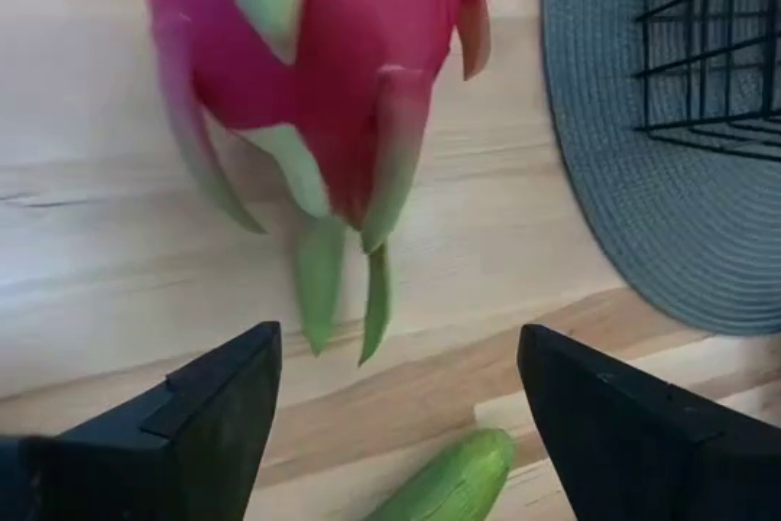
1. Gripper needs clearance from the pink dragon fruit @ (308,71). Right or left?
Right
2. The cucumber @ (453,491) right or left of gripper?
Right
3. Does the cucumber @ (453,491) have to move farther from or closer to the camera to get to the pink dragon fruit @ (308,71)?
Closer
